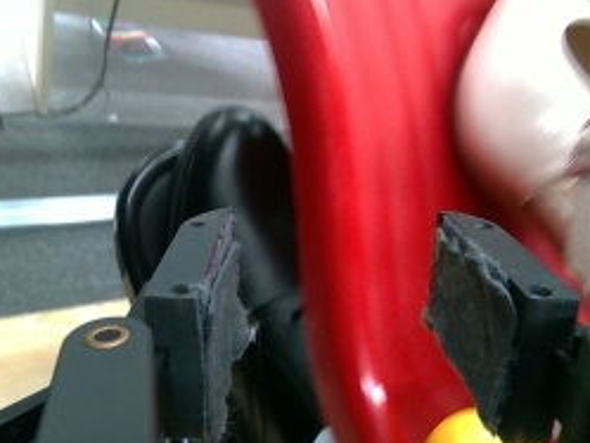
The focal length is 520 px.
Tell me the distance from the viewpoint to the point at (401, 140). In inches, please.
approx. 7.5 inches
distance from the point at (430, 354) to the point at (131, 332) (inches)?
approx. 5.3 inches
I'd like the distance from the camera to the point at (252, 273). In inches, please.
approx. 11.6 inches
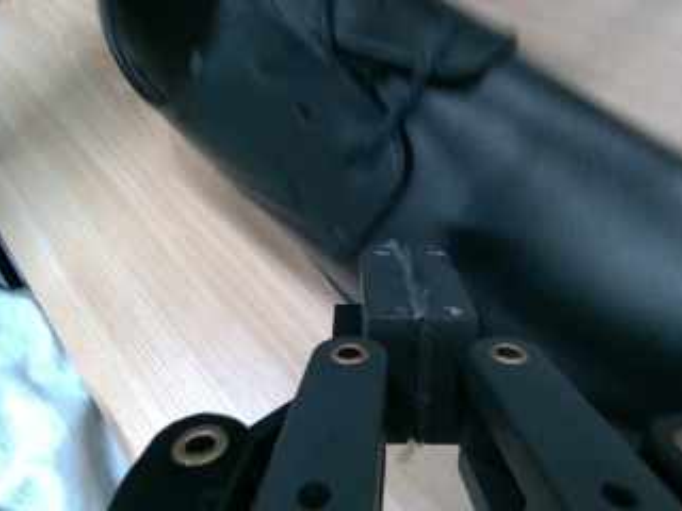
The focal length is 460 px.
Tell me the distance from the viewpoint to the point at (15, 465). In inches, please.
approx. 8.9 inches
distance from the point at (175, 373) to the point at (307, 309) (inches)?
approx. 2.9 inches
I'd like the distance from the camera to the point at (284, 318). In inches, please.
approx. 8.1 inches
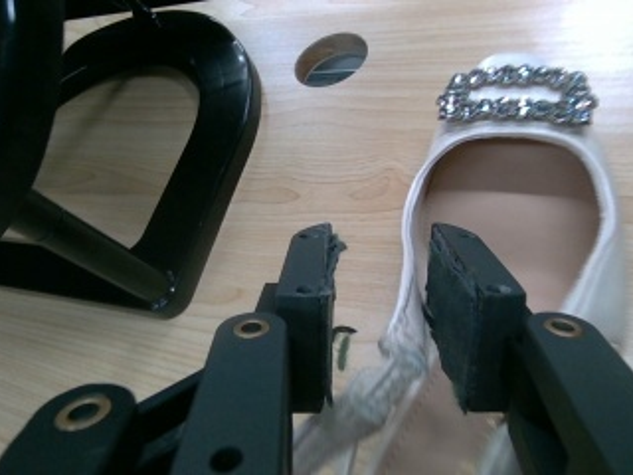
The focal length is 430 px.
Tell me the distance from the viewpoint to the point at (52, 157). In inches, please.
approx. 13.3 inches
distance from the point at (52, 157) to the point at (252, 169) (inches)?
approx. 7.3 inches
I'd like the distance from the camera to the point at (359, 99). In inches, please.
approx. 9.9 inches
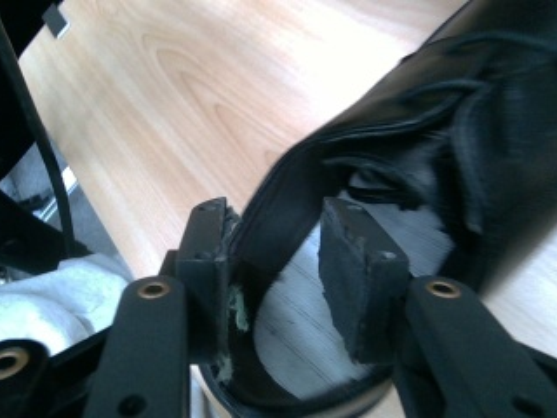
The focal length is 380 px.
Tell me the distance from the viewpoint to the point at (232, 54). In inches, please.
approx. 10.9 inches
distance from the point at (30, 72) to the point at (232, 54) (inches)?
approx. 9.8 inches
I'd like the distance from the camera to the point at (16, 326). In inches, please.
approx. 9.7 inches
